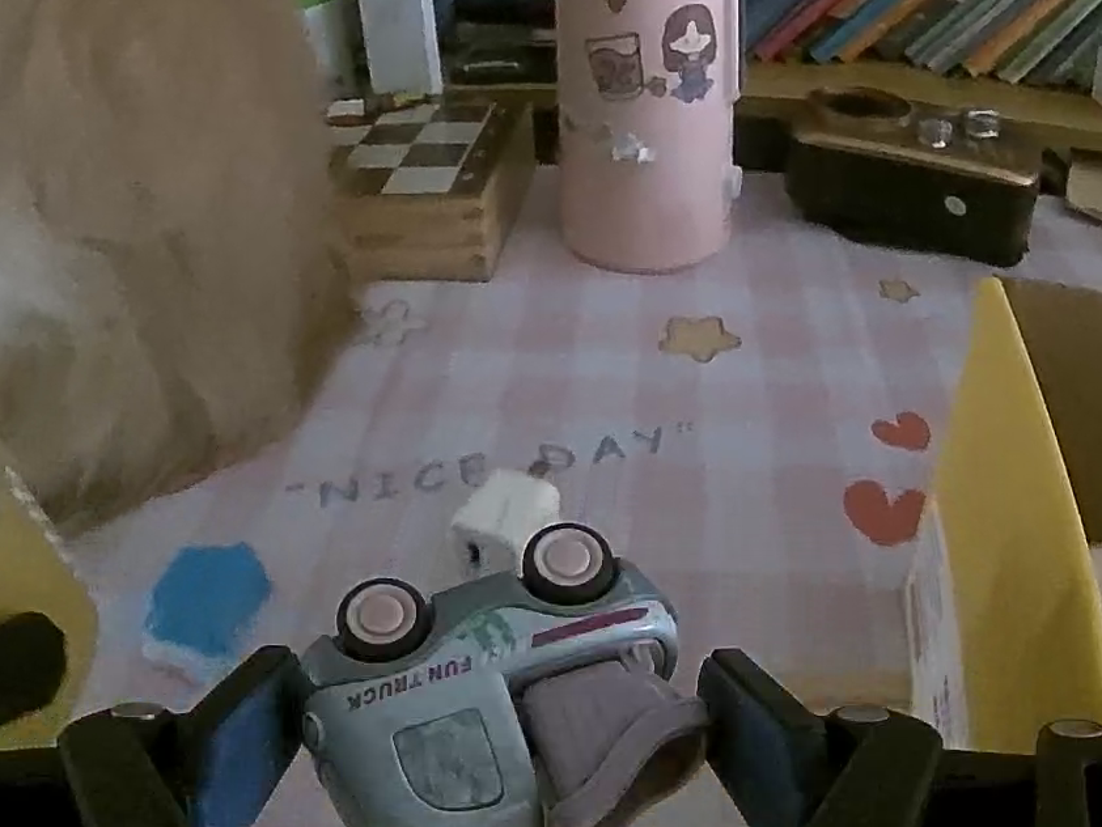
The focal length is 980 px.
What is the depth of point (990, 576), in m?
0.20
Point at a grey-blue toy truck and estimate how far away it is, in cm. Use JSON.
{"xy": [467, 705], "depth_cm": 11.9}
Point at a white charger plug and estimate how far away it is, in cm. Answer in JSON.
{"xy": [500, 516], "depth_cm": 30.4}
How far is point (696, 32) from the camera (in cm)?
39.1
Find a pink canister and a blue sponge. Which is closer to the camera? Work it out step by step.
Pink canister: at (644, 90), depth ≈ 40.6 cm
Blue sponge: at (206, 601), depth ≈ 29.3 cm
Comparison: 29.3 < 40.6
Answer: blue sponge
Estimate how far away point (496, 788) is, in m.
0.12
